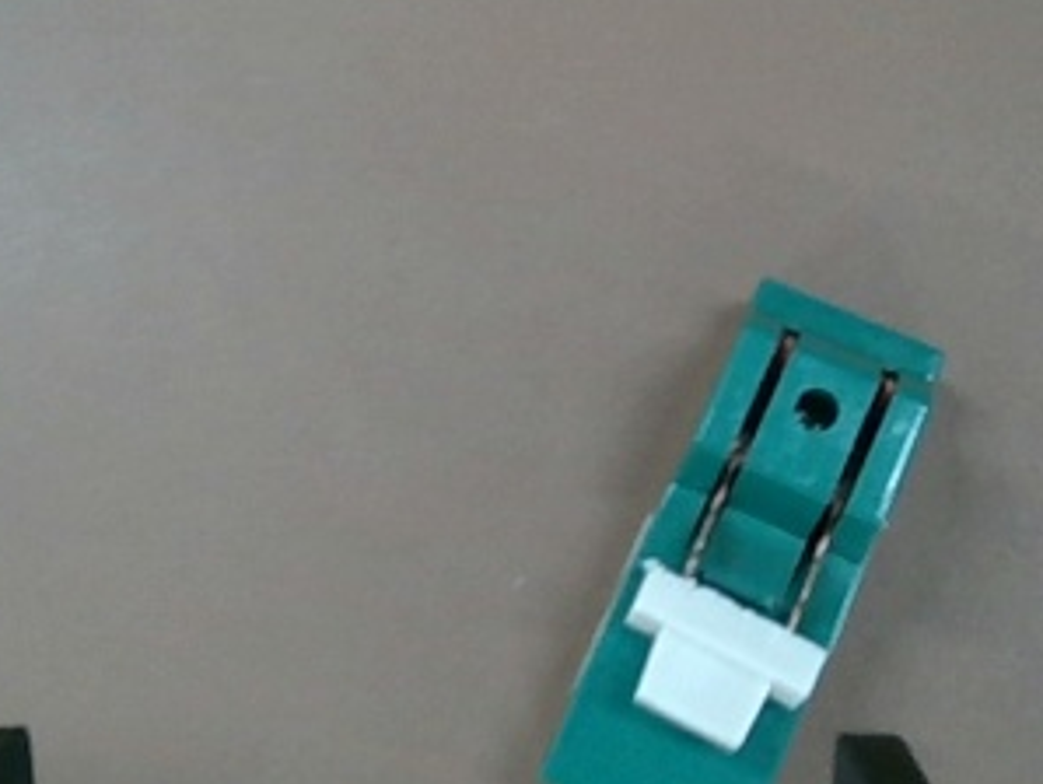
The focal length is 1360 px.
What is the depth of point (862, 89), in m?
0.34
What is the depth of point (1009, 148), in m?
0.33
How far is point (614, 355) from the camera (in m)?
0.32
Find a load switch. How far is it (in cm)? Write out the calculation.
Position in the image: (743, 579)
Opposite edges: (634, 539), (840, 627)
Size in pixels = √((840 − 634)² + (627 − 539)²) = 224 px
Actual size ≈ 4.4 cm
Distance from the camera = focal length × actual size / size in pixels = 1360 × 4.4 / 224 = 26.7 cm
